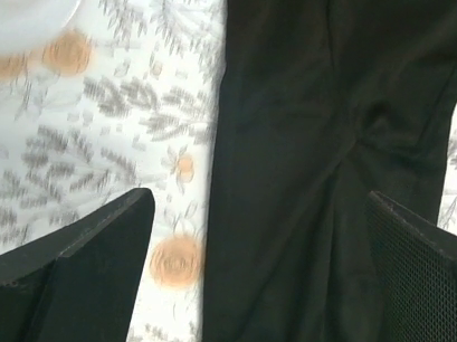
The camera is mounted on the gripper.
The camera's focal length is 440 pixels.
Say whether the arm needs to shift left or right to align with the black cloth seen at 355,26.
right
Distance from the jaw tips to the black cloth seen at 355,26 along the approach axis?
around 20.6 cm
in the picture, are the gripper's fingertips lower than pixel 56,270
no
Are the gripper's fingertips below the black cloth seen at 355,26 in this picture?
yes
